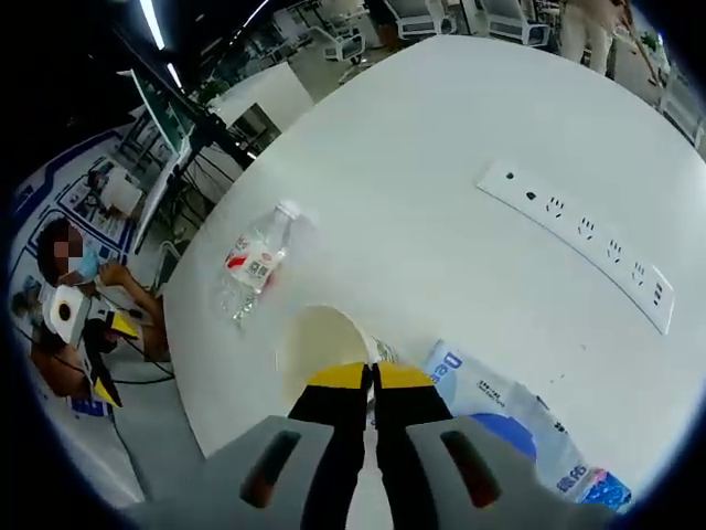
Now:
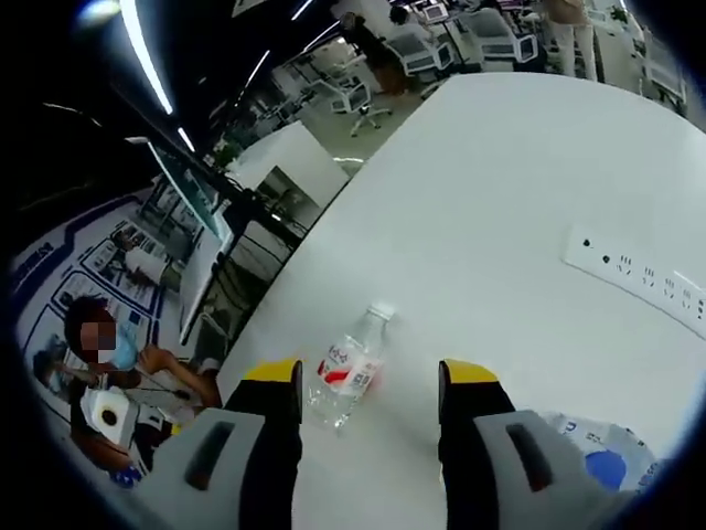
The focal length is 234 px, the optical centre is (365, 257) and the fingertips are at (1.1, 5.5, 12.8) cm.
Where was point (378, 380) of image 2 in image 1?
[279, 277]
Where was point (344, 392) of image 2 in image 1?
[242, 280]
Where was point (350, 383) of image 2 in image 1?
[246, 270]
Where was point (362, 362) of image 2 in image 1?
[259, 251]
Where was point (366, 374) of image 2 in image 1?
[263, 265]
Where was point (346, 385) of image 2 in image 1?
[243, 272]
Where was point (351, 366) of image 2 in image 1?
[249, 252]
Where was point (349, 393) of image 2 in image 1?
[246, 282]
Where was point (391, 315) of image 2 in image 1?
[297, 216]
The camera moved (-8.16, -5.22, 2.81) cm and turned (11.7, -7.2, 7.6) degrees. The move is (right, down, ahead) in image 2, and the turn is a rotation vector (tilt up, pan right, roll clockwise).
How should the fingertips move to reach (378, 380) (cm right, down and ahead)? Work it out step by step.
In image 1: (279, 277)
Lens distortion: too large to triangulate
Depth by eye ≈ 25.0 cm
Right of the camera ≈ 1.6 cm
Down from the camera ≈ 14.6 cm
Offset = (right, down, depth) - fingertips = (1.6, 14.6, 25.0) - (1.1, 5.5, 12.8) = (0.5, 9.1, 12.2) cm
Between the fingers? no
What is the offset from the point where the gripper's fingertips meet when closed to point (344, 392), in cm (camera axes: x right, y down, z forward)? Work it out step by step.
In image 1: (242, 280)
Lens distortion: too large to triangulate
Depth by eye ≈ 21.8 cm
Right of the camera ≈ -2.2 cm
Down from the camera ≈ 14.4 cm
Offset = (right, down, depth) - fingertips = (-2.2, 14.4, 21.8) - (1.1, 5.5, 12.8) = (-3.3, 8.9, 9.0) cm
Between the fingers? no
